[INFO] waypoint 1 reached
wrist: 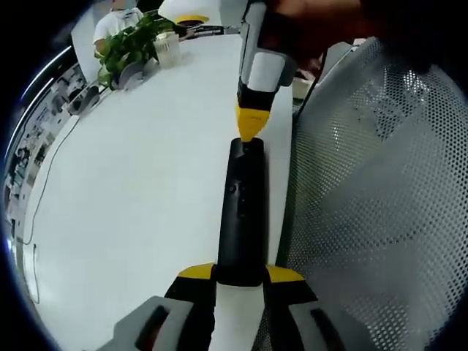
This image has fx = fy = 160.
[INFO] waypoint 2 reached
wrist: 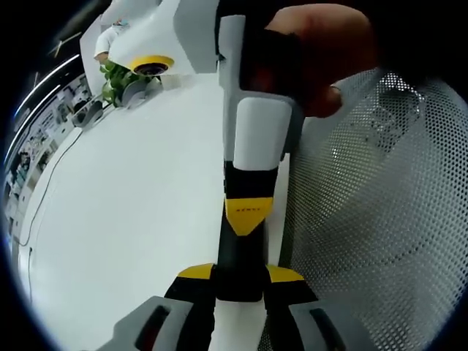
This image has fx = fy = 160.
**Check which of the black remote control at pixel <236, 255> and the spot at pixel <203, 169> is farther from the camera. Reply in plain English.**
Of the black remote control at pixel <236, 255> and the spot at pixel <203, 169>, the one farther from the camera is the spot at pixel <203, 169>.

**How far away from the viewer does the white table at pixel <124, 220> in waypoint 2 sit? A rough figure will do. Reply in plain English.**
In camera coordinates, the white table at pixel <124, 220> in waypoint 2 has a depth of 15 cm.

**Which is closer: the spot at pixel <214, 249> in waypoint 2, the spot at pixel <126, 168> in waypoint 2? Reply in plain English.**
From the camera's viewpoint, the closer of the spot at pixel <214, 249> in waypoint 2 and the spot at pixel <126, 168> in waypoint 2 is the spot at pixel <214, 249> in waypoint 2.

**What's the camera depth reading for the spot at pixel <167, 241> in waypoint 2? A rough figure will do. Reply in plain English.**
The z-distance from the camera to the spot at pixel <167, 241> in waypoint 2 is 14 cm.

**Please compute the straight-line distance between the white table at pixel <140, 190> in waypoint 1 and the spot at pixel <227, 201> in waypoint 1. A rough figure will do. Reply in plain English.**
In the real scene, the white table at pixel <140, 190> in waypoint 1 and the spot at pixel <227, 201> in waypoint 1 are separated by 12 cm, point to point.

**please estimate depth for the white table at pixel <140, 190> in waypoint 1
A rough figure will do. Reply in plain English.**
The depth of the white table at pixel <140, 190> in waypoint 1 is 16 cm.

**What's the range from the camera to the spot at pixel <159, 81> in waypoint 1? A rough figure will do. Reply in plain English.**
The camera sees the spot at pixel <159, 81> in waypoint 1 at a depth of 31 cm.

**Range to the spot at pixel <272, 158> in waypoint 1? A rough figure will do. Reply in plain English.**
The estimated depth of the spot at pixel <272, 158> in waypoint 1 from the camera is 17 cm.

